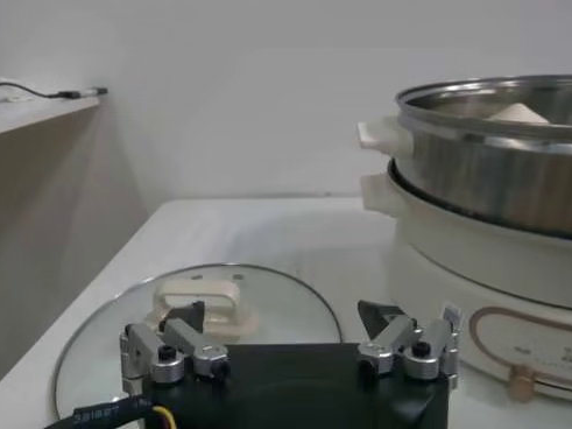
Straight-line distance, the surface at (275, 244) to the surface at (437, 233)?
Around 0.283 meters.

Tell me the distance from the camera to the surface at (520, 69).
0.626 meters.

Distance of the surface at (520, 69) relative to the surface at (536, 232)?
Close to 0.480 meters.

If I'm looking through this camera, how far away is the surface at (65, 174)?
About 0.729 meters.

What depth would a depth sensor at the camera report for the surface at (437, 233)?
Close to 0.326 meters.

Looking at this photo, what's the depth of the surface at (344, 232)?
I'd say 0.598 meters.

Give the depth of the surface at (26, 299) relative to the camera.
Approximately 0.849 meters.

What is the distance between the camera and the surface at (536, 232)?
About 0.264 meters.

